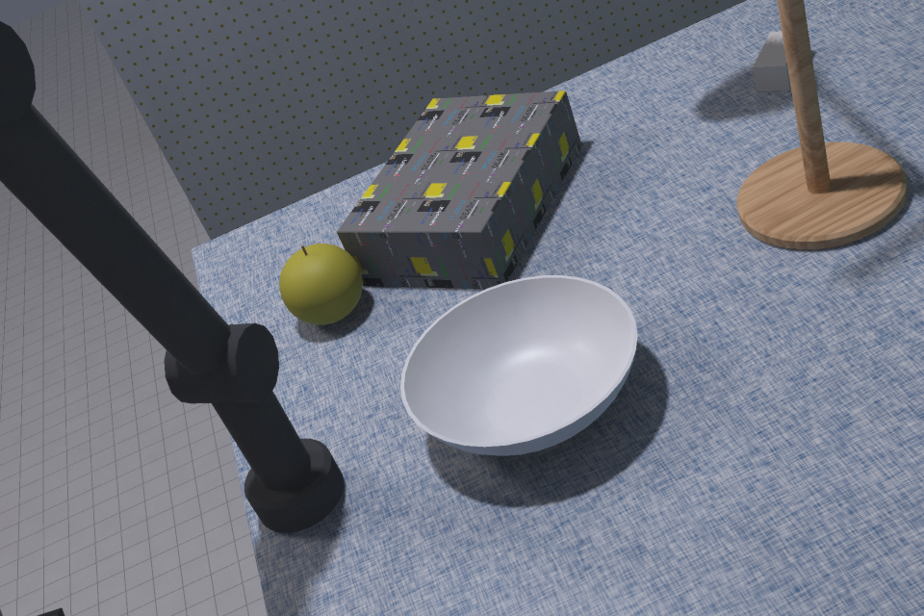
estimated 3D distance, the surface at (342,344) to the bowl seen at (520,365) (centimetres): 18.7
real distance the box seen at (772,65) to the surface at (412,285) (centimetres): 40.6
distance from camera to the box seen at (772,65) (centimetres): 112.9
